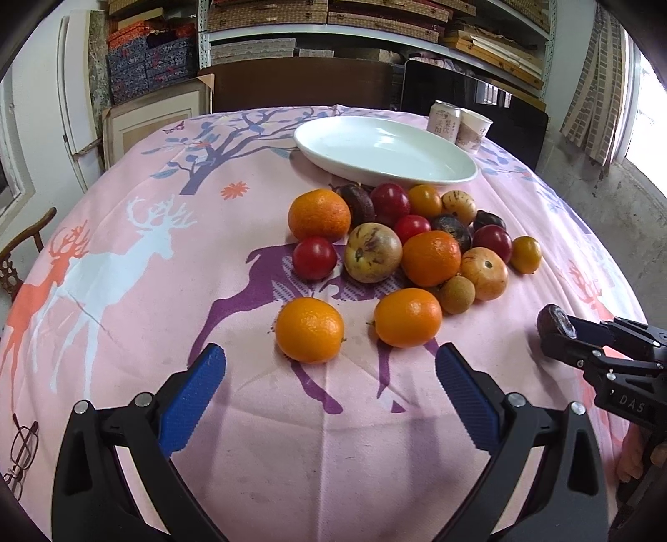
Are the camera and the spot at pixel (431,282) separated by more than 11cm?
Yes.

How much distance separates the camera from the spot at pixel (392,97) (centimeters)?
About 98cm.

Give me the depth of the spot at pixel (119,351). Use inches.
About 5in.

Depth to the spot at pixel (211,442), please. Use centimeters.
About 10cm.

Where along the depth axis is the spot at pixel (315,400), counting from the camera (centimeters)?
About 13cm.

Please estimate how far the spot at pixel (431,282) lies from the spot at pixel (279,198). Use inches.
About 7in.

